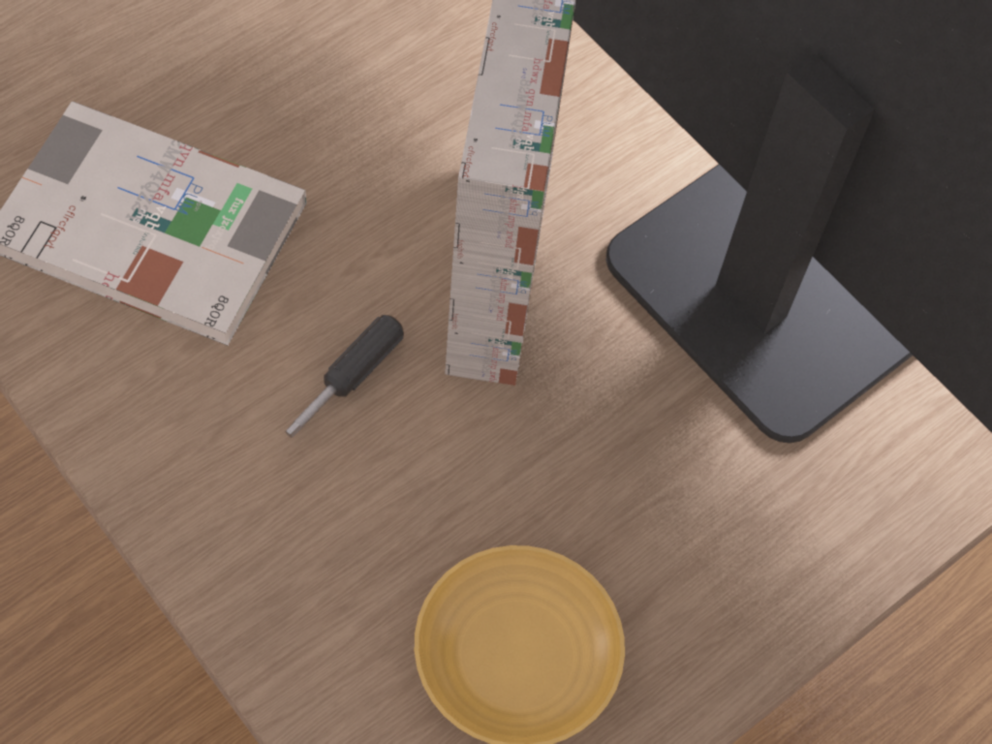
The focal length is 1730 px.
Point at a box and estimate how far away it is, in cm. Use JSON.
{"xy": [505, 185], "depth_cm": 107.1}
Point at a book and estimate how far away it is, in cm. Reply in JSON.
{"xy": [148, 222], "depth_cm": 133.0}
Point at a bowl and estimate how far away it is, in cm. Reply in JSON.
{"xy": [519, 646], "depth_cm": 120.9}
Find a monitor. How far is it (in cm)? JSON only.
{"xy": [824, 180], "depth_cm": 114.1}
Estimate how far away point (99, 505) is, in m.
1.244
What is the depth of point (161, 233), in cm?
132.6
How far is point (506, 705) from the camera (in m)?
1.189
